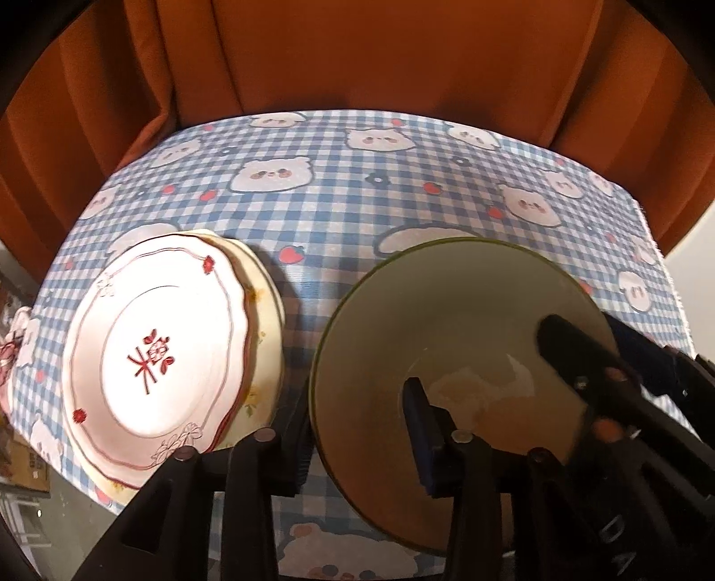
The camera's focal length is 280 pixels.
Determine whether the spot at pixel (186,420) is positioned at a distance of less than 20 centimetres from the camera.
Yes.
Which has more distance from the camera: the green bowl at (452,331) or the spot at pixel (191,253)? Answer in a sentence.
Checking the spot at pixel (191,253) against the green bowl at (452,331), the farther from the camera turns out to be the spot at pixel (191,253).
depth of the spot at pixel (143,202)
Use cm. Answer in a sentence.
Looking through the camera, the spot at pixel (143,202) is about 26.8 centimetres away.
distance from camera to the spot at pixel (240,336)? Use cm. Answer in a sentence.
The spot at pixel (240,336) appears at a camera distance of 13.9 centimetres.
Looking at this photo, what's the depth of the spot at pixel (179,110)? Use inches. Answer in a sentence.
The distance from the camera to the spot at pixel (179,110) is 12.9 inches.
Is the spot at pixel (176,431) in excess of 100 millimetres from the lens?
Yes.
